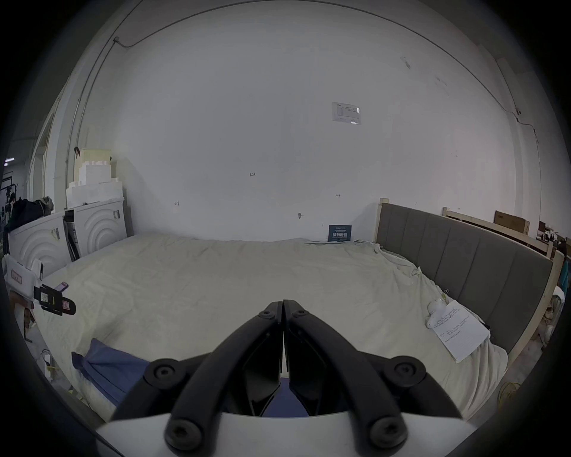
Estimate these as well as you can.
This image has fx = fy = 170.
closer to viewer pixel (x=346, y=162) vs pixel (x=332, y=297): Pixel (x=332, y=297)
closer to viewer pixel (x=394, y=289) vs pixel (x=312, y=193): Pixel (x=394, y=289)
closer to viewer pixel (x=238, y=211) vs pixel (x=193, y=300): Pixel (x=193, y=300)
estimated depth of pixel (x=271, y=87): 97.0 cm
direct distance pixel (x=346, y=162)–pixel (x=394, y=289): 92.0 cm
